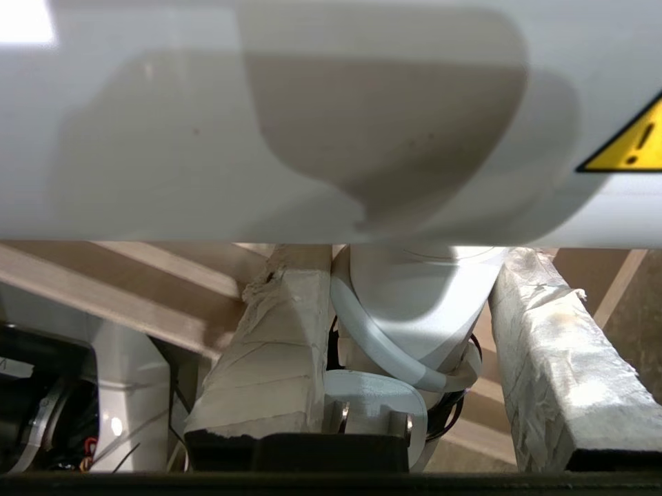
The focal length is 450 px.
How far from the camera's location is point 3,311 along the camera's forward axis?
0.589 metres

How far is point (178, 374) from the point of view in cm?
65.4

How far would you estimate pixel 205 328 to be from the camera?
352 mm

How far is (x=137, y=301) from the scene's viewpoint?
0.350 meters

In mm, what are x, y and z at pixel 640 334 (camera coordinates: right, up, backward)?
(348, -98, -471)

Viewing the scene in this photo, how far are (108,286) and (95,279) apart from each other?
1.2 centimetres

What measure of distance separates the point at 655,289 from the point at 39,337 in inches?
29.82

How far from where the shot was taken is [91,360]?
24.08 inches

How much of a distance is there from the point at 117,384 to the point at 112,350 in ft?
0.166

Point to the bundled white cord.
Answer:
[382,344]

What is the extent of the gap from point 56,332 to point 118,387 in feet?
0.341

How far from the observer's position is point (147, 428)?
2.081ft

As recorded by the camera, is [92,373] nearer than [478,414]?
No

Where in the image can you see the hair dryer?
(312,124)

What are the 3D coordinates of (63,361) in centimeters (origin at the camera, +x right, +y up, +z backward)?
(-35.2, -15.1, -62.1)

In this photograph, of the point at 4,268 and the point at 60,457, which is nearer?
the point at 4,268

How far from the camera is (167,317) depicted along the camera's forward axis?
1.141ft

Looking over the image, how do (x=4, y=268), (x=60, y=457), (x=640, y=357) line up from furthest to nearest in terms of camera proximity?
(x=60, y=457)
(x=640, y=357)
(x=4, y=268)

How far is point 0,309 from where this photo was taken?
0.587m
